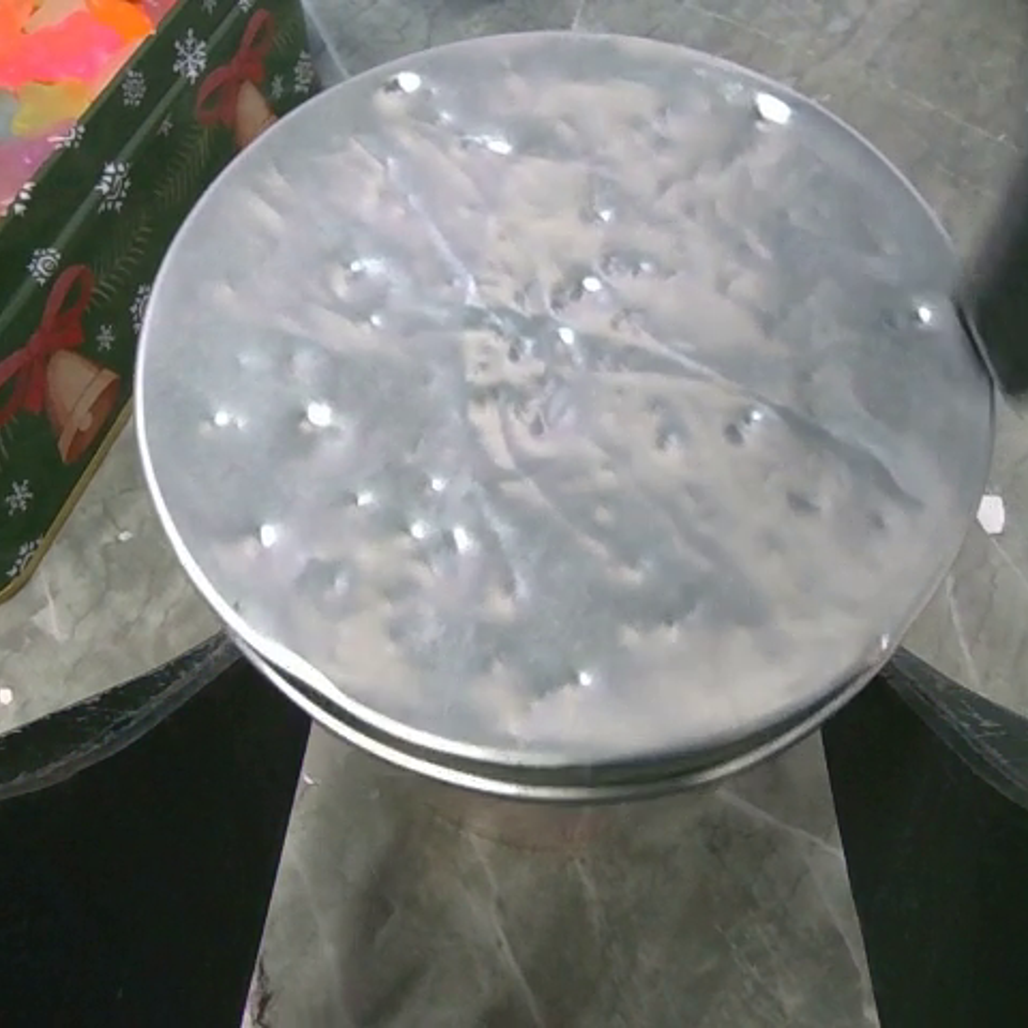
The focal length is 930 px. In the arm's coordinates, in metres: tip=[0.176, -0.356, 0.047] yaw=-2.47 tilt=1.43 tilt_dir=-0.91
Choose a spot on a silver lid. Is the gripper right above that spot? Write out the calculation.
Silver lid: pixel (564, 386)
Spot straight below the gripper: (572, 628)
Gap right in the picture ≈ -0.006 m
Gap up in the picture ≈ -0.006 m, ignoring height (the point only appears above the landing spot because of the viewpoint)
Picture right, in the arm's axes = (cos(yaw), sin(yaw)) = (cos(-2.47), sin(-2.47)) = (-0.783, -0.622)
Picture up, in the arm's axes = (-sin(yaw), cos(yaw)) = (0.622, -0.783)
Move = gap right * picture right + gap up * picture up = -0.006 * (-0.783, -0.622) + (-0.006) * (0.622, -0.783) = (0.001, 0.008) m
Goal = tip + move = (0.176, -0.356) + (0.001, 0.008) = (0.177, -0.348) m
Length of the move = sqrt(0.001^2 + 0.008^2) = 0.008 m
Lined up (within 0.02 m)? 0.008 < 0.02, so yes
